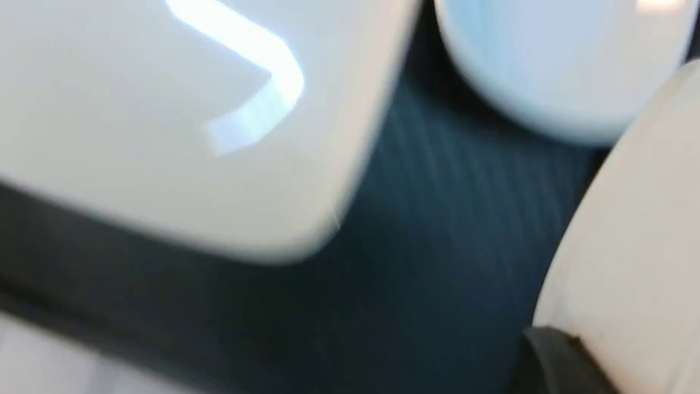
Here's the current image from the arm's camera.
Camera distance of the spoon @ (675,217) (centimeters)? 9.2 cm
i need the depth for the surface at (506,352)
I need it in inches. 12.9 in
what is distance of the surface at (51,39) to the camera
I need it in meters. 0.263 m
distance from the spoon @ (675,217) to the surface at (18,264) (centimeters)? 24.5 cm
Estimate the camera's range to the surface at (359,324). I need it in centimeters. 30.7 cm
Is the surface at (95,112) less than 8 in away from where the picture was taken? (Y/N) N
